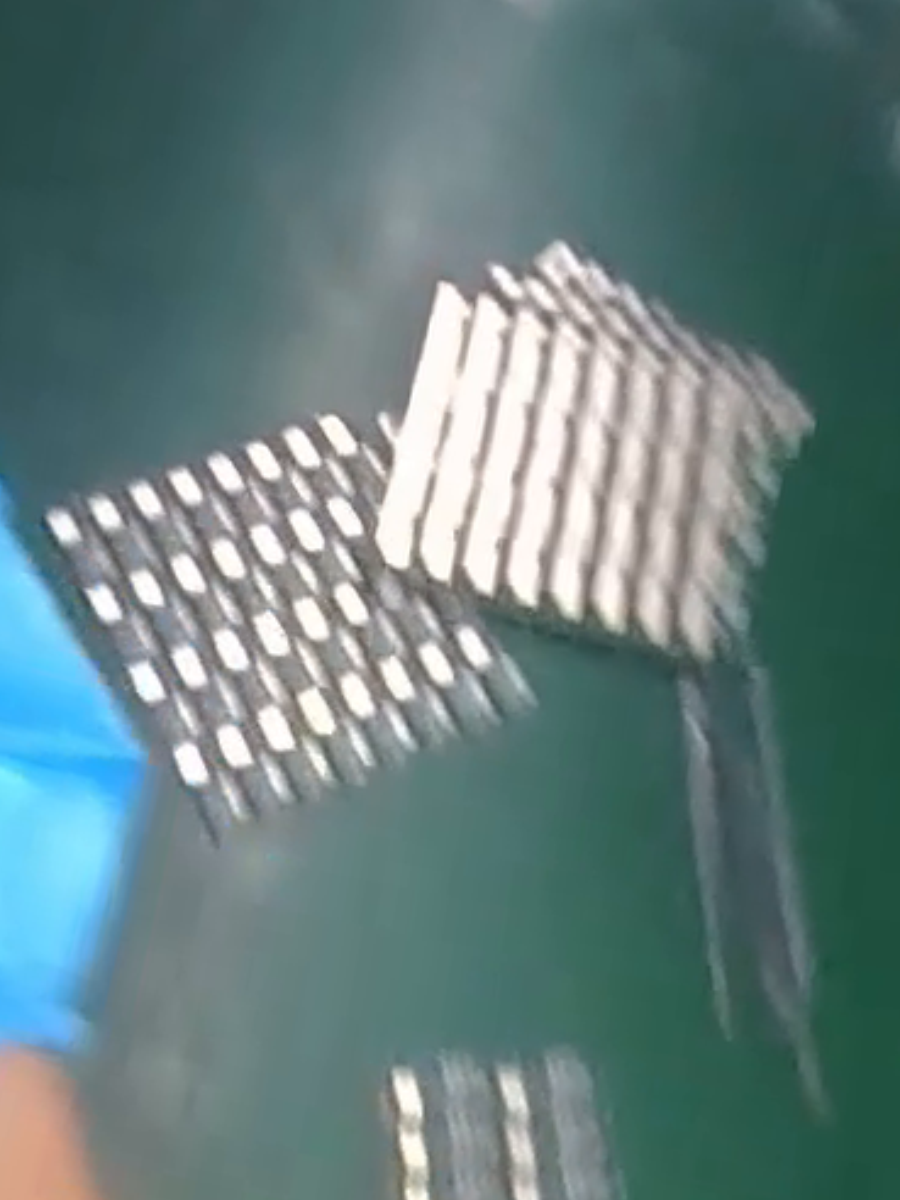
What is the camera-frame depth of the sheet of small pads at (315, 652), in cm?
45.6
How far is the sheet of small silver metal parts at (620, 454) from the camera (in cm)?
49.2
